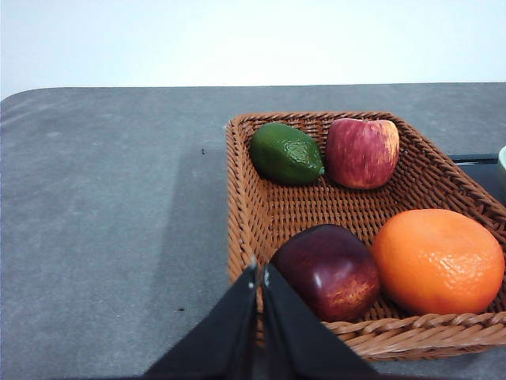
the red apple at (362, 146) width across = 6.7 cm
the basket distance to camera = 33.7 cm
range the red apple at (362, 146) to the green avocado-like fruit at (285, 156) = 7.2 cm
